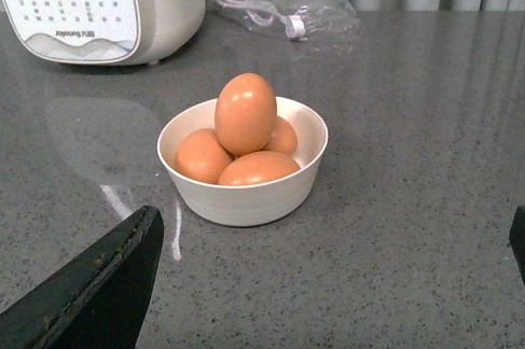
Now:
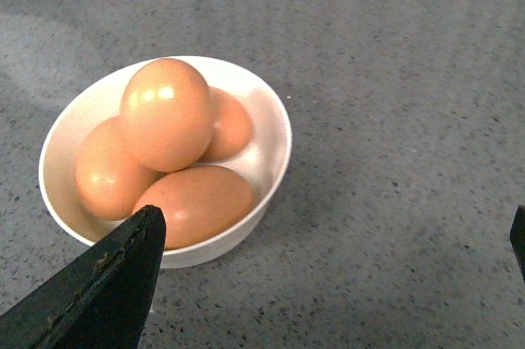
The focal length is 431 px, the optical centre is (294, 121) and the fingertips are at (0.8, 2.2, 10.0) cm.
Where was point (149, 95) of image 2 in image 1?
[236, 97]
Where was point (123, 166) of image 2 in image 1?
[211, 152]
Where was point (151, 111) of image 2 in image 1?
[236, 107]
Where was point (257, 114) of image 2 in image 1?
[300, 128]
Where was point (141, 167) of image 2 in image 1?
[224, 152]
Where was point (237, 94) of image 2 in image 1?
[286, 116]
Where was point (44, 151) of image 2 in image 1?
[159, 141]
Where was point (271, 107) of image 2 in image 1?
[311, 119]
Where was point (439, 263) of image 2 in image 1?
[443, 224]
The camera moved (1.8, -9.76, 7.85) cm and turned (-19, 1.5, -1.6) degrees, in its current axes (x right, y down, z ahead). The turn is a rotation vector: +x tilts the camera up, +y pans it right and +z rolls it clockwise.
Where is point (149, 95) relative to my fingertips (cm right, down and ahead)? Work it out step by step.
Same point in image 1: (236, 97)
Lens distortion: small
Without the rotation = (236, 97) rotated by (19, -1.5, 1.6) degrees = (222, -57)
Disparity in y = -57 - 95 = -152 px
Pixels from centre = -57 - 121 = -178 px
Depth = (focal length * move down - pixels from centre * move ahead) / disparity = (431 * (-9.76) - (-178) * 7.85) / (-152) = (-4206.56 - (-1397.3)) / (-152) = -2809.26 / (-152) = 18.5 cm
Right of the camera = (x - centre x) * depth / focal length = (149 - 294) * 18.5 / 431 = -6.2 cm
Down from the camera = (y - centre y) * depth / focal length = (95 - 121) * 18.5 / 431 = -1.1 cm
From the fingertips = (right, down, depth) - fingertips = (-6.2, -1.1, 18.5) - (0.8, 2.2, 10.0) = (-7.0, -3.3, 8.5) cm
Between the fingers? no
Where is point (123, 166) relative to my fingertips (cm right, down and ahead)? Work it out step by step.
Same point in image 1: (211, 152)
Lens distortion: small
Without the rotation = (211, 152) rotated by (19, -1.5, 1.6) degrees = (197, 4)
Disparity in y = 4 - 166 = -162 px
Pixels from centre = 4 - 121 = -117 px
Depth = (focal length * move down - pixels from centre * move ahead) / disparity = (431 * (-9.76) - (-117) * 7.85) / (-162) = (-4206.56 - (-918.45)) / (-162) = -3288.11 / (-162) = 20.3 cm
Right of the camera = (x - centre x) * depth / focal length = (123 - 294) * 20.3 / 431 = -8.1 cm
Down from the camera = (y - centre y) * depth / focal length = (166 - 121) * 20.3 / 431 = 2.1 cm
From the fingertips = (right, down, depth) - fingertips = (-8.1, 2.1, 20.3) - (0.8, 2.2, 10.0) = (-8.9, -0.1, 10.3) cm
Between the fingers? no
